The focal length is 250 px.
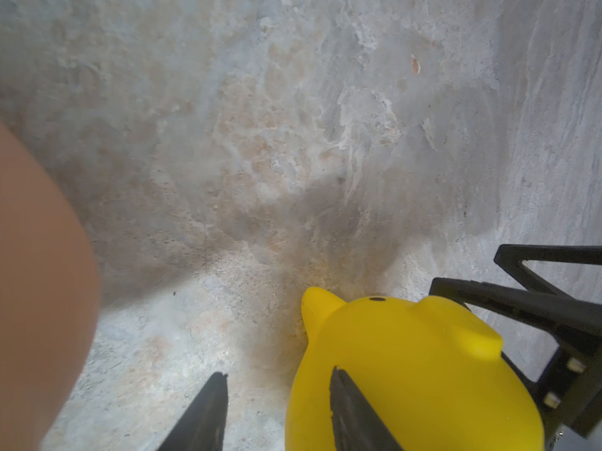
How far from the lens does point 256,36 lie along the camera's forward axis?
0.393ft

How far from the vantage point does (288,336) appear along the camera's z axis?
5.89 inches

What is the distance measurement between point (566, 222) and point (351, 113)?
0.317 m

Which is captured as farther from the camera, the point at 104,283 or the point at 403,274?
the point at 403,274

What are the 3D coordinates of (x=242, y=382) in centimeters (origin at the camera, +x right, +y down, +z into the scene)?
(-3.4, 8.5, 13.9)

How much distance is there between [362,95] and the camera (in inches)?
6.04

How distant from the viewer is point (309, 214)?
0.146 meters

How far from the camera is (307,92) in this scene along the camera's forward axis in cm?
13.6

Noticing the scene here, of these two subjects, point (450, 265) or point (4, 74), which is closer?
point (4, 74)

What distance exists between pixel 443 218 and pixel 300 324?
136 mm

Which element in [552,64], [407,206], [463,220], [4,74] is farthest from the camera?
[552,64]

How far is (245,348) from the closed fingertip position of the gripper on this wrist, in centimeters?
5.1

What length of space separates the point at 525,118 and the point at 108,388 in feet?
1.139

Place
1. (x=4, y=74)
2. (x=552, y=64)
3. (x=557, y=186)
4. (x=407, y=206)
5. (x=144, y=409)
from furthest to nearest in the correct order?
1. (x=557, y=186)
2. (x=552, y=64)
3. (x=407, y=206)
4. (x=144, y=409)
5. (x=4, y=74)

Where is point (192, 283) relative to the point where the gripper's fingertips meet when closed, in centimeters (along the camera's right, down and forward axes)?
(-4.6, -2.8, 2.6)

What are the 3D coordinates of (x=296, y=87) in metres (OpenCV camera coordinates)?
(-0.003, -0.066, 0.133)

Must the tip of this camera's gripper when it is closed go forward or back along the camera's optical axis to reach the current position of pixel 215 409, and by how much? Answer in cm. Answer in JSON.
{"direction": "back", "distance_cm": 2.1}

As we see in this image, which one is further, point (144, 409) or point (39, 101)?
point (144, 409)

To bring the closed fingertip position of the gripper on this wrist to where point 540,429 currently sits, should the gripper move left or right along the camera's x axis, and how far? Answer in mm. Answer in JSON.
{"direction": "right", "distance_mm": 98}

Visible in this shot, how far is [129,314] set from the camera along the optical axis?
4.20 inches

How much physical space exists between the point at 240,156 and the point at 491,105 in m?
0.207

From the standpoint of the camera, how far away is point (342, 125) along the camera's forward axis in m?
0.149

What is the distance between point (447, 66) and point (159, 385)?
0.251 meters

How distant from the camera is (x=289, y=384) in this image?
6.10 inches

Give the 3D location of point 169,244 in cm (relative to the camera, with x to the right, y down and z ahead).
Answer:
(-6.1, 0.9, 11.2)

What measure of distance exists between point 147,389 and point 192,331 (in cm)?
3.3

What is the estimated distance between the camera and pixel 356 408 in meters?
0.071
